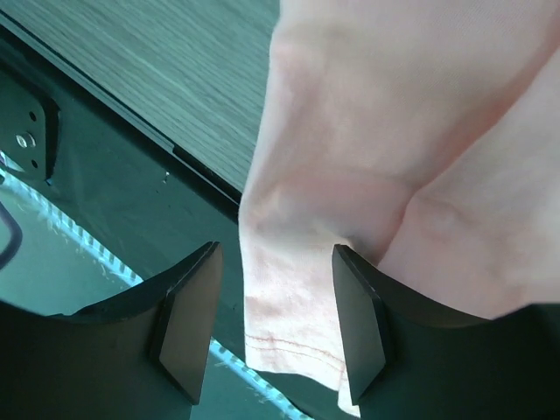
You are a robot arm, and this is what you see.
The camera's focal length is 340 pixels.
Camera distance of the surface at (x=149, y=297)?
0.085 m
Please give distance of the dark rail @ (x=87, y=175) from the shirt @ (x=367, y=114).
0.193 m
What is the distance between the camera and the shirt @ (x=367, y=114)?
0.126 m
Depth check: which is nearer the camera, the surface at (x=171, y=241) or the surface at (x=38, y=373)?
The surface at (x=38, y=373)
